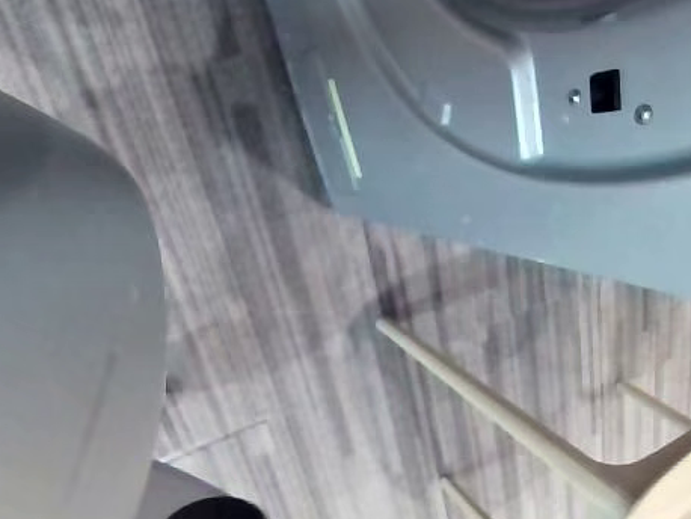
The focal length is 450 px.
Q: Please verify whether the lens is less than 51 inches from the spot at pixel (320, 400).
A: Yep
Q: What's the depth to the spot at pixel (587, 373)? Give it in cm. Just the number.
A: 89.9
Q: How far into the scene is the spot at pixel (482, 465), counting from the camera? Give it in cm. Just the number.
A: 85.3
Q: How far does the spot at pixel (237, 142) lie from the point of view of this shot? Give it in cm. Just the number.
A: 60.8
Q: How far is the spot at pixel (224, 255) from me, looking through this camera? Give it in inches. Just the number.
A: 24.9
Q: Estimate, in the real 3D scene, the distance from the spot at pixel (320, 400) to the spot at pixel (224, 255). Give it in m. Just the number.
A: 0.284
